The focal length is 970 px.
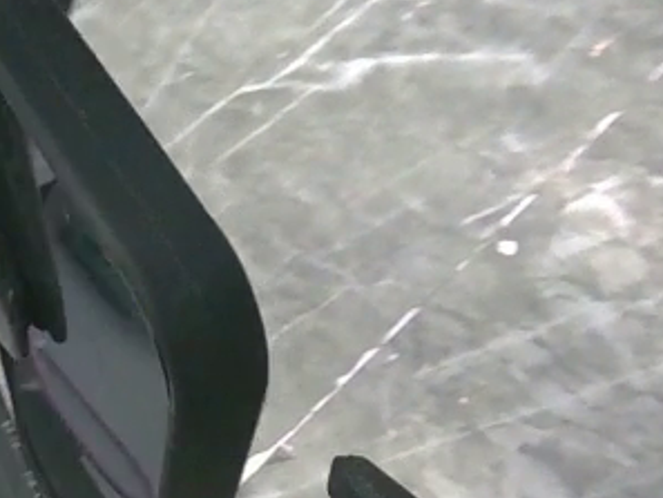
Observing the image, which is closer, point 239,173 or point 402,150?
point 402,150

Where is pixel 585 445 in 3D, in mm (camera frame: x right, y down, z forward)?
(86, 69, 348)

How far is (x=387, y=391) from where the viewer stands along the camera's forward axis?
396mm

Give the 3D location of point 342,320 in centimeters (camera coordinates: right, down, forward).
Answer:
(0.3, 3.1, 41.9)

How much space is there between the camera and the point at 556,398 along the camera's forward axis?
14.11 inches

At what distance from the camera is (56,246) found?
5.22 inches

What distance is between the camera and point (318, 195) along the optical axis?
44.9cm

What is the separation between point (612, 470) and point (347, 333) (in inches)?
4.82

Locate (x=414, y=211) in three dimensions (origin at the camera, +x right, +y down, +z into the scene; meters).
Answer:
(0.032, -0.015, 0.417)

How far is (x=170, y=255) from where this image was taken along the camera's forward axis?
0.312ft

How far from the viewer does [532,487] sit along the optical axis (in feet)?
1.155

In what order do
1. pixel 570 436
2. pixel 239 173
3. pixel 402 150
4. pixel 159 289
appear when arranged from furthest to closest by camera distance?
1. pixel 239 173
2. pixel 402 150
3. pixel 570 436
4. pixel 159 289

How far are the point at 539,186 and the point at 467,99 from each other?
54mm

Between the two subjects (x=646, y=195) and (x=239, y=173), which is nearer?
(x=646, y=195)

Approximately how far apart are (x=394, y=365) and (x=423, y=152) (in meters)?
0.091

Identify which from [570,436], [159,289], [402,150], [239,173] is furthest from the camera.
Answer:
[239,173]

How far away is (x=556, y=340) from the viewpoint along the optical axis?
36.6 cm

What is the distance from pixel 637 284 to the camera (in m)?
0.358

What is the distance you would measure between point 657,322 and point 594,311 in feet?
0.070

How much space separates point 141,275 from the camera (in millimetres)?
94

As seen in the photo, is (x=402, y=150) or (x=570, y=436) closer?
(x=570, y=436)

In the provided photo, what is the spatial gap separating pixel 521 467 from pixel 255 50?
0.831ft

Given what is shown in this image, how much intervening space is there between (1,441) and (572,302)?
12.57 inches
